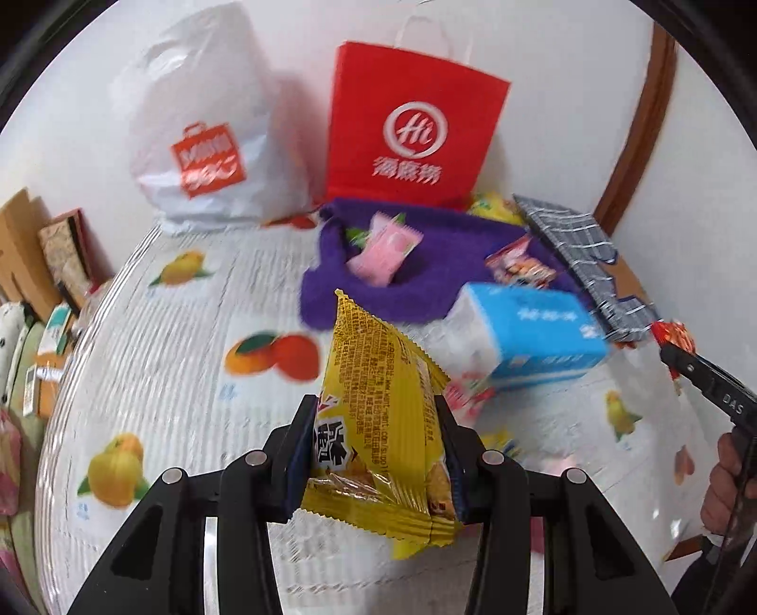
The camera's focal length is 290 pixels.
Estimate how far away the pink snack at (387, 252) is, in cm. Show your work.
True size: about 4.4 cm
Edges: (365, 239), (402, 262)
Size in the image = sqrt((402 - 365)^2 + (262 - 239)^2) = 44 px
Distance = focal length * true size / size in the image = 290 * 4.4 / 44 = 29.0 cm
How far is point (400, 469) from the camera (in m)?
0.078
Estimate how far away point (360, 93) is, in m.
0.281
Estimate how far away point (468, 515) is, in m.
0.062
